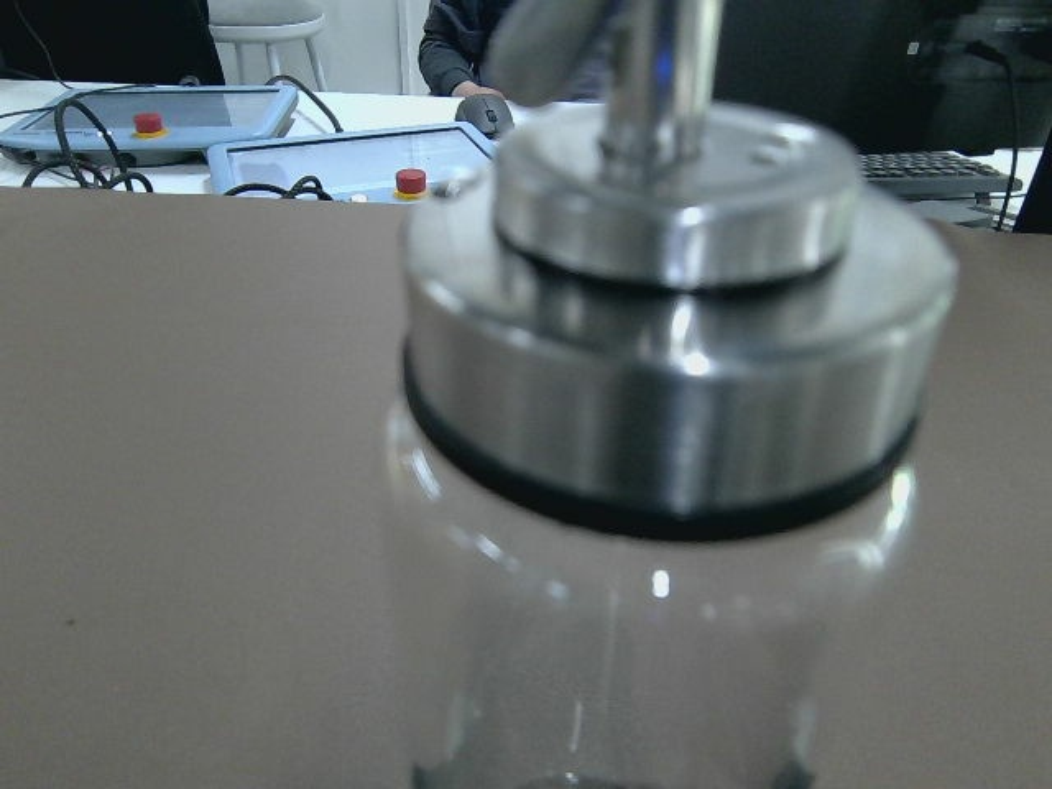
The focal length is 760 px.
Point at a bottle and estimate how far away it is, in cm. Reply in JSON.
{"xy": [674, 321], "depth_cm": 27.5}
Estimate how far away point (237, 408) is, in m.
0.318
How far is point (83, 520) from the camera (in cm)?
26.3
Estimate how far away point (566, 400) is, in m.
0.260
